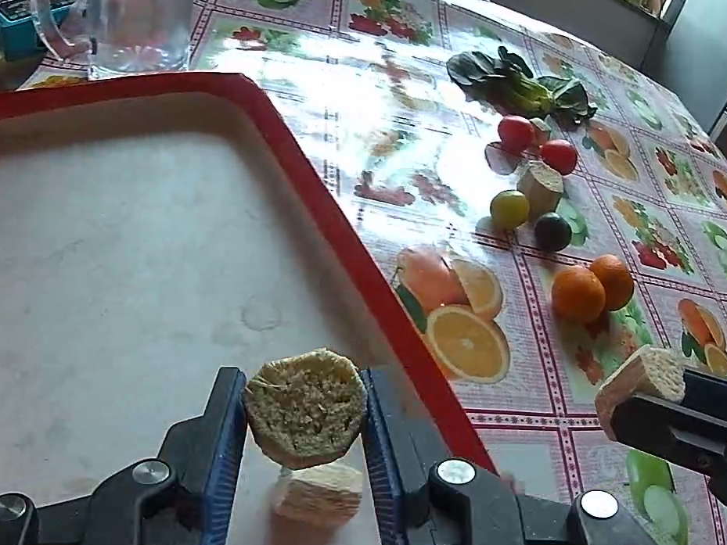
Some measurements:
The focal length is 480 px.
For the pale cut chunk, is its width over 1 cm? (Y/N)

Y

